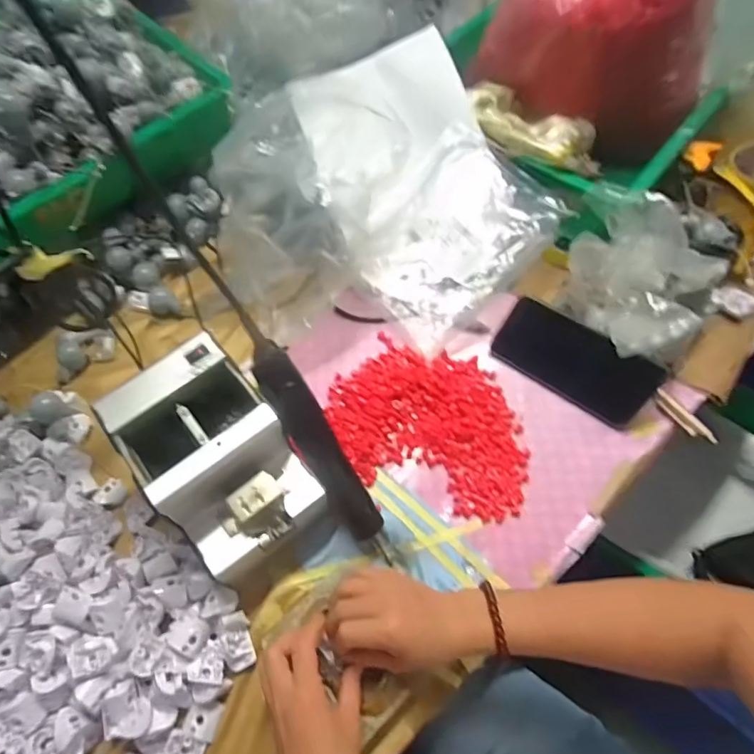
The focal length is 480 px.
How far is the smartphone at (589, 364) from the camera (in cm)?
51.1
